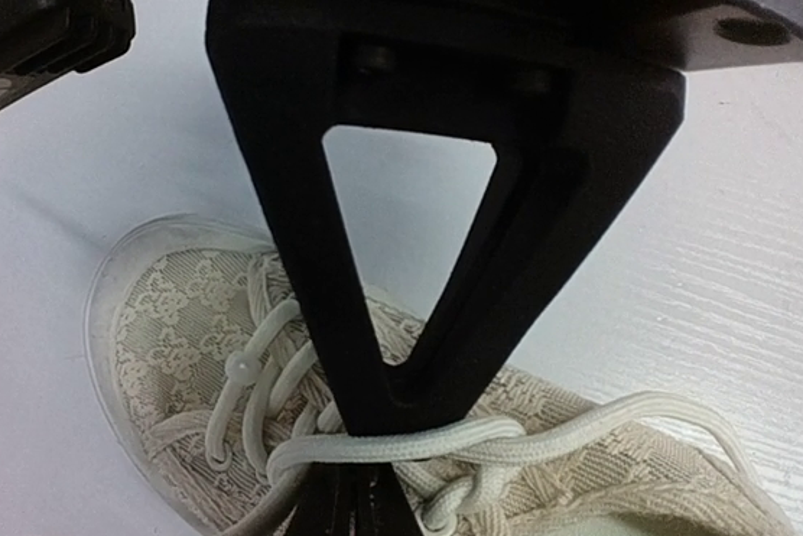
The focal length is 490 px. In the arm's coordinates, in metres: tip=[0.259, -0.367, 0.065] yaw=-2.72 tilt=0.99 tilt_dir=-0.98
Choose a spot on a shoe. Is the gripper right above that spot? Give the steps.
Shoe: pixel (169, 315)
Spot straight below the gripper: (408, 471)
Error right in the image ≈ -0.068 m
Error up in the image ≈ 0.046 m
Image right, in the arm's axes = (cos(yaw), sin(yaw)) = (cos(-2.72), sin(-2.72)) = (-0.912, -0.409)
Image up, in the arm's axes = (-sin(yaw), cos(yaw)) = (0.409, -0.912)
Move = error right * image right + error up * image up = -0.068 * (-0.912, -0.409) + 0.046 * (0.409, -0.912) = (0.081, -0.014) m
Goal = tip + move = (0.259, -0.367) + (0.081, -0.014) = (0.340, -0.381) m
Distance to move = sqrt(0.081^2 + (-0.014)^2) = 0.082 m
Lined up (within 0.02 m)? 0.082 >= 0.02, so no
